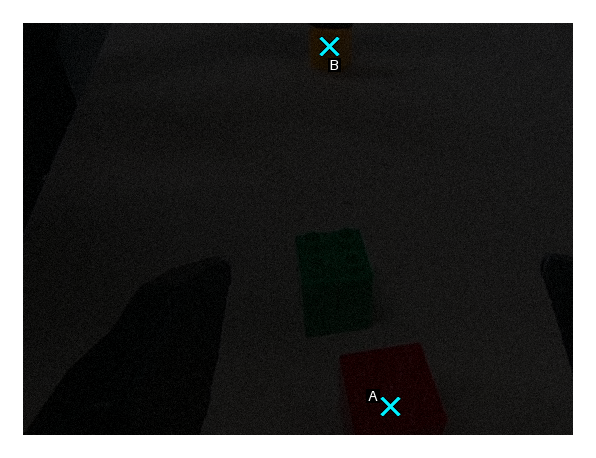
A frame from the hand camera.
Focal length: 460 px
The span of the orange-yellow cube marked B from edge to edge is 39 mm.
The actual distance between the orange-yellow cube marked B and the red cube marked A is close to 341 mm.
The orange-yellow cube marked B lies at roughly 403 mm from the camera.
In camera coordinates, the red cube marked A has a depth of 138 mm.
